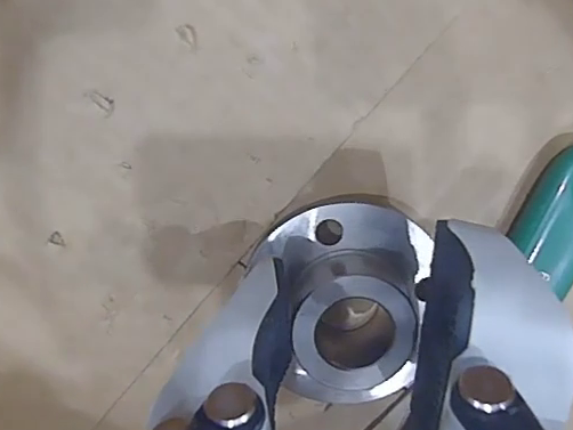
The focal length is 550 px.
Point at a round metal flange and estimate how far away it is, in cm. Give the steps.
Position in the image: (354, 260)
Opposite edges: (341, 201), (341, 403)
Size in pixels = 403 - 201 = 202 px
Physical size ≈ 5.1 cm
Depth = focal length · physical size / size in pixels = 550 · 5.1 / 202 = 13.9 cm
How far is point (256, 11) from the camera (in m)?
0.124
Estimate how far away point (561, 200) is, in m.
0.138
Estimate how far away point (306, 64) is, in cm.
12.9
